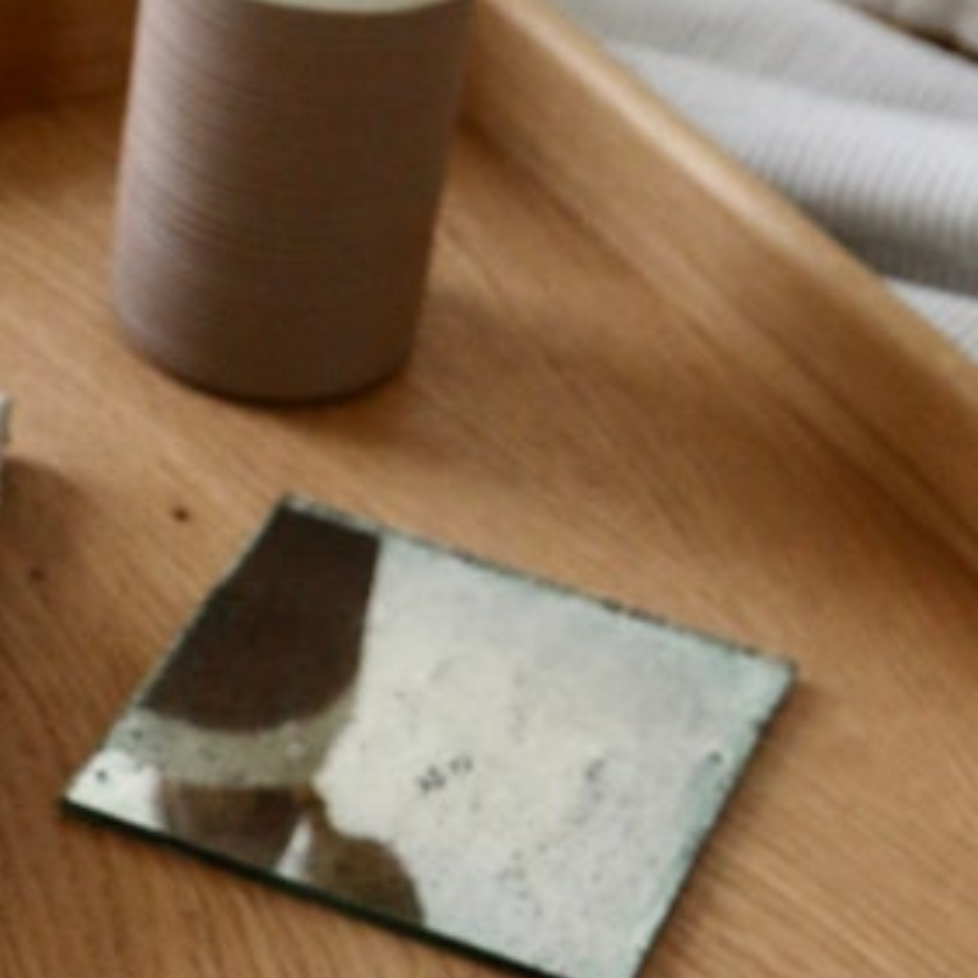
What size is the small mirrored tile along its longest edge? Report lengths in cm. 11.5 centimeters
